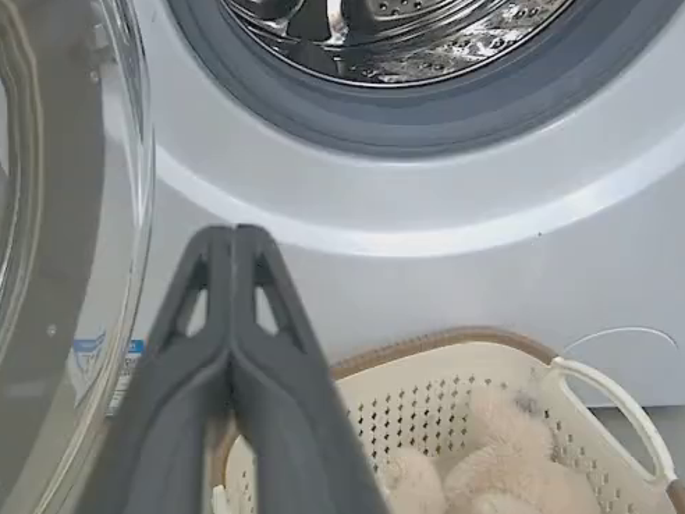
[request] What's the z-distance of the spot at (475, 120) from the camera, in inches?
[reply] 19.4 in.
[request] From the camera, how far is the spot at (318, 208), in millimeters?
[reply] 530 mm.
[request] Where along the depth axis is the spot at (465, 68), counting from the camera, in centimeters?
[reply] 51.2 cm.
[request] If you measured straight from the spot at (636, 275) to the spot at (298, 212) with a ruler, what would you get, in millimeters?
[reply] 274 mm.
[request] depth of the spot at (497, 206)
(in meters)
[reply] 0.539 m.
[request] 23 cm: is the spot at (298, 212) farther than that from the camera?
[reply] Yes.
